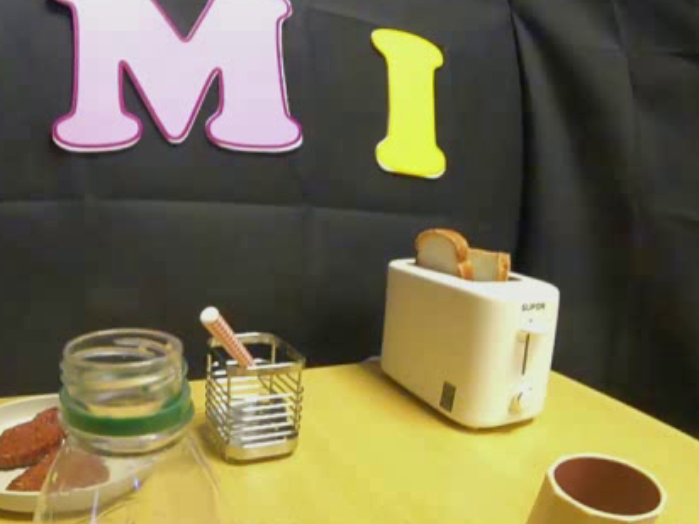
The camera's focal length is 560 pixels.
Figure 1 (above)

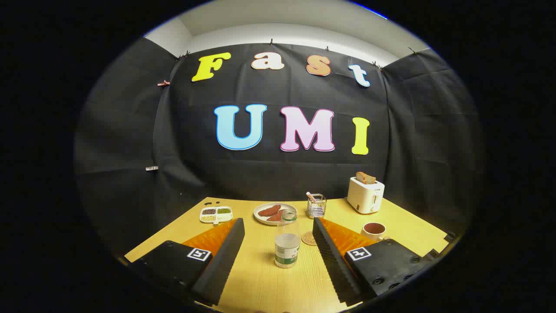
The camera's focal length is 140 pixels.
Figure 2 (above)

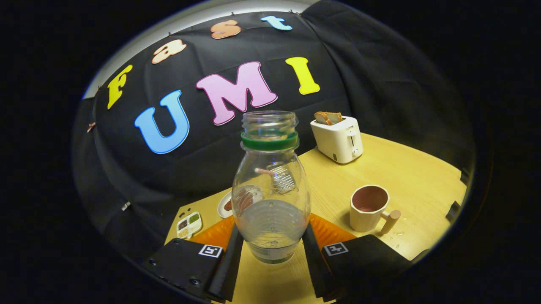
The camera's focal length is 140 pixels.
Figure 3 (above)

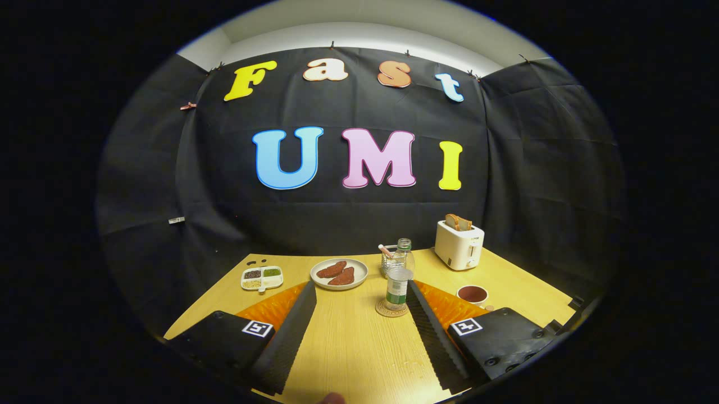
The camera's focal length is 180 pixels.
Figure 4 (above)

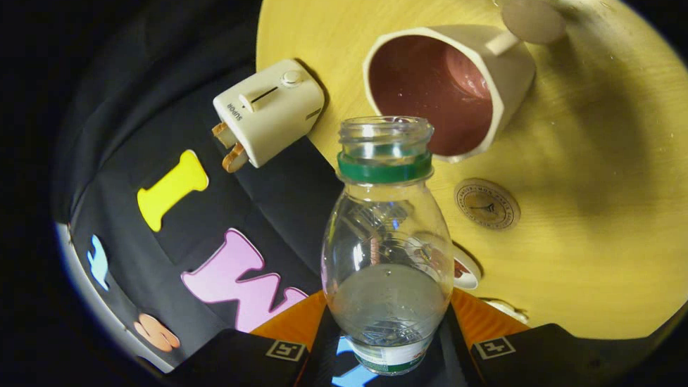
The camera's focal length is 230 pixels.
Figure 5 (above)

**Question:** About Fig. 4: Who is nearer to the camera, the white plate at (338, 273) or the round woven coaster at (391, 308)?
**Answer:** The round woven coaster.

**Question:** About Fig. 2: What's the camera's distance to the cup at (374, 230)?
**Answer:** 34.0 cm.

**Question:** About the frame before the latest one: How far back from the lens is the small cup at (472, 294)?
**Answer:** 34.9 cm.

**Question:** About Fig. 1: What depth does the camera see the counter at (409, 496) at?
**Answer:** 41.6 cm.

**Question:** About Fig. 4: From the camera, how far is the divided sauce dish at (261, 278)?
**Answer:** 50.3 cm.

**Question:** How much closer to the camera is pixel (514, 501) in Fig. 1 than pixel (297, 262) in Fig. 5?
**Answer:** 19.7 cm.

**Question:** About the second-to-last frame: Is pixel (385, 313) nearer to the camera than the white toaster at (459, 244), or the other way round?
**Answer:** Pixel (385, 313).

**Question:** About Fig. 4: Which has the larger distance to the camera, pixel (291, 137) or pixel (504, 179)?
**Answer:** Pixel (504, 179).

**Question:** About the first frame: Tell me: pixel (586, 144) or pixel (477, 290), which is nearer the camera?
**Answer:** Pixel (477, 290).

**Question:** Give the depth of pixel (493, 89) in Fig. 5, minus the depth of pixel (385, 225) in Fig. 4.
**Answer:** -77.8 cm.

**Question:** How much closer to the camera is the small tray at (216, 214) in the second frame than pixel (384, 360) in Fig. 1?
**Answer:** 18.5 cm.

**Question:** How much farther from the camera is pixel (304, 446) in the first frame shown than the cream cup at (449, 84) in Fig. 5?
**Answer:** 33.9 cm.

